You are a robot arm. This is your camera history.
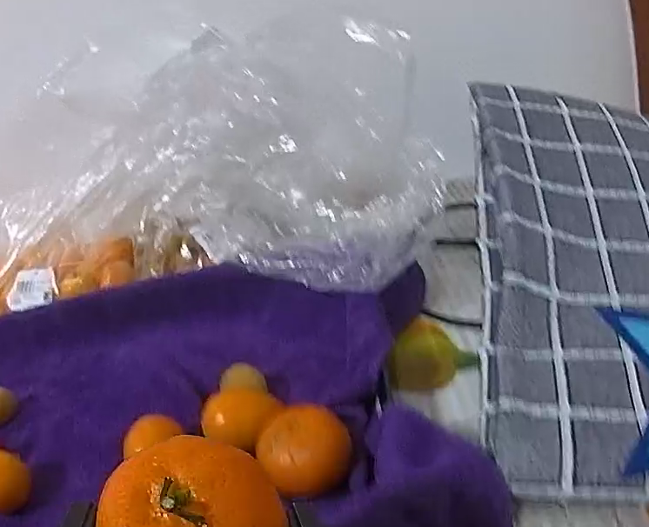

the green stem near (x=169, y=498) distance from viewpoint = 91 millimetres
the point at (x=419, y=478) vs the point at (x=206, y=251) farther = the point at (x=206, y=251)
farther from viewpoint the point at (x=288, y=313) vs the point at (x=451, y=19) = the point at (x=451, y=19)
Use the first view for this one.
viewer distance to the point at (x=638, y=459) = 188 millimetres
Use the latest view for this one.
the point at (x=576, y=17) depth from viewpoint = 471 millimetres
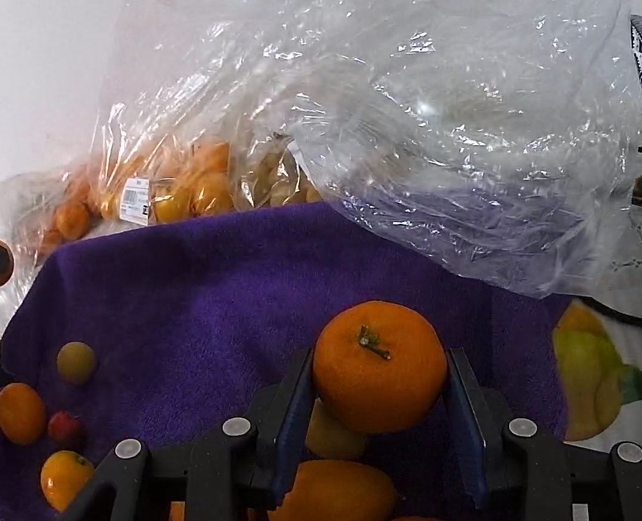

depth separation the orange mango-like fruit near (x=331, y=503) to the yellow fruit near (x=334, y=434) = 20 millimetres
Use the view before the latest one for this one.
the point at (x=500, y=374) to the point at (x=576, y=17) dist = 426 millimetres
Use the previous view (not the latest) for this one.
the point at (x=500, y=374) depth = 247 millimetres
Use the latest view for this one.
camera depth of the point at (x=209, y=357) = 177 millimetres
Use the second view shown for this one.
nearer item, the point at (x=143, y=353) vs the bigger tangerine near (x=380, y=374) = the bigger tangerine near (x=380, y=374)
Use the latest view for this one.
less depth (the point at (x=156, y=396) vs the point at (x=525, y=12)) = the point at (x=525, y=12)
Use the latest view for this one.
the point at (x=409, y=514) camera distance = 102 millimetres
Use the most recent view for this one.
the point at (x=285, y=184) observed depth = 219 millimetres
